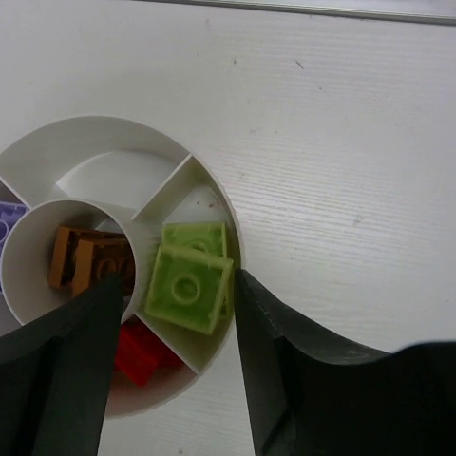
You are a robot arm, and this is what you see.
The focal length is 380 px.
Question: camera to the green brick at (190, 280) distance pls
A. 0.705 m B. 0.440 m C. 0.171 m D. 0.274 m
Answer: C. 0.171 m

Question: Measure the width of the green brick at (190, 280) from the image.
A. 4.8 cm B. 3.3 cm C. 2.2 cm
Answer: B. 3.3 cm

